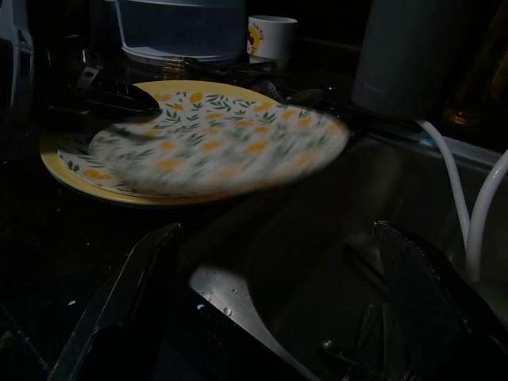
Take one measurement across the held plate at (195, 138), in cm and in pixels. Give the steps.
True span ≈ 20.1 cm
Opposite edges: (94, 138), (348, 138)
Span in the image = 348 - 94 = 254 px
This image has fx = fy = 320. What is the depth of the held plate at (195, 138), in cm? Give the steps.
Depth = focal length * true span / span in the image = 320 * 20.1 / 254 = 25.3 cm
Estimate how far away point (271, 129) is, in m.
0.285
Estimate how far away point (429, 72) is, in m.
0.397
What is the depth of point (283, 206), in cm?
28.1
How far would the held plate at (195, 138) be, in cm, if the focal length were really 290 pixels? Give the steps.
Depth = focal length * true span / span in the image = 290 * 20.1 / 254 = 22.9 cm
